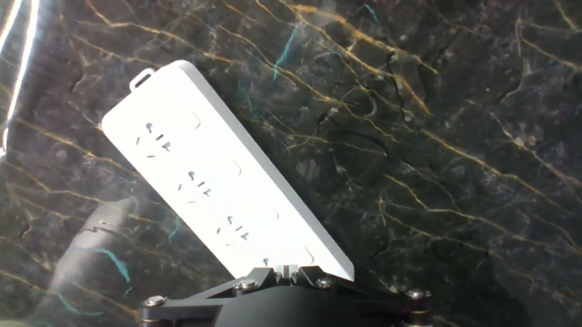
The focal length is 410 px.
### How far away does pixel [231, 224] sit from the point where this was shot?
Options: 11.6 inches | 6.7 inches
11.6 inches

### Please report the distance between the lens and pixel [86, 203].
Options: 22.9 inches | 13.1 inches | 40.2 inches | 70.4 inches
13.1 inches

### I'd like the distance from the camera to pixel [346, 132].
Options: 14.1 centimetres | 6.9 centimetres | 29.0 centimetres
29.0 centimetres

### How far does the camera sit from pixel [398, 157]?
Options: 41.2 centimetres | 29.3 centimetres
29.3 centimetres

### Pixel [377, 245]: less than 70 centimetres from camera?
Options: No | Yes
Yes

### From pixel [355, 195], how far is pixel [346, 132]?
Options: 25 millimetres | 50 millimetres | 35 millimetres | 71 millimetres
50 millimetres

